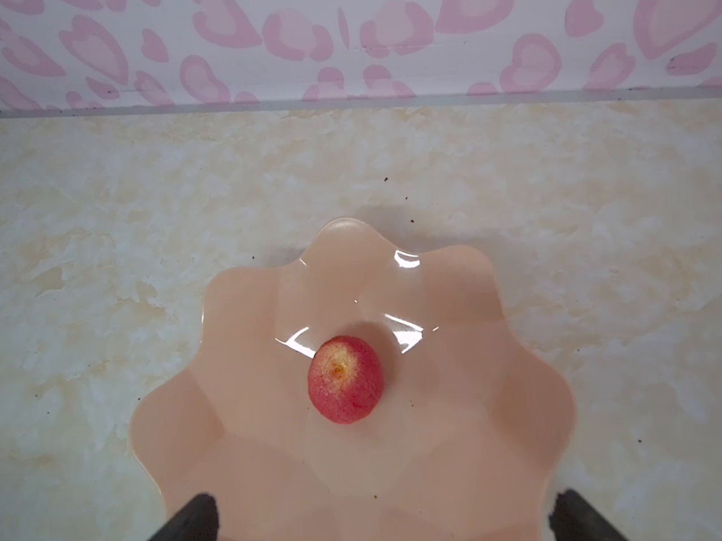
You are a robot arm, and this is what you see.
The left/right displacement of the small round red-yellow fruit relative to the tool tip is two centimetres left.
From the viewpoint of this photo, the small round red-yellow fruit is twenty-four centimetres away.
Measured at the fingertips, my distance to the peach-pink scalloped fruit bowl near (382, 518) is seventeen centimetres.
